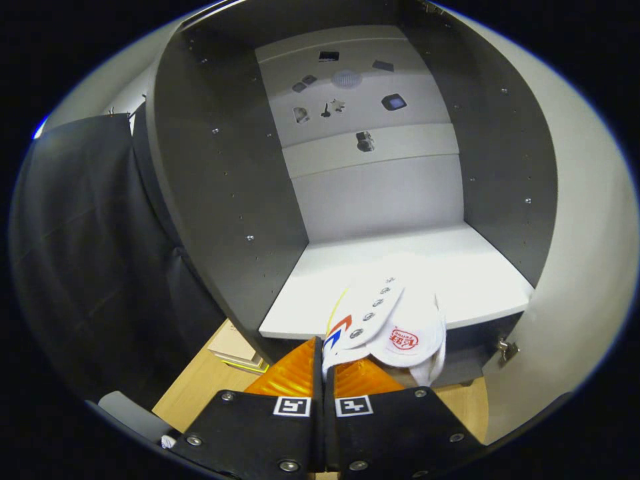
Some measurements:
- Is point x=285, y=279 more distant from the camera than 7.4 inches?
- Yes.
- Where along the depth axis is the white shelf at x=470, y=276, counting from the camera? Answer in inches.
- Approximately 9.0 inches.
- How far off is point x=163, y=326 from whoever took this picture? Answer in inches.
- Looks like 27.9 inches.
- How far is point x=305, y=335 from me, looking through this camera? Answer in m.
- Close to 0.215 metres.
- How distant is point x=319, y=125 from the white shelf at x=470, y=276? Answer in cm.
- Roughly 38.4 centimetres in a straight line.
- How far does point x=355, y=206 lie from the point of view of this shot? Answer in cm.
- Roughly 42.1 centimetres.
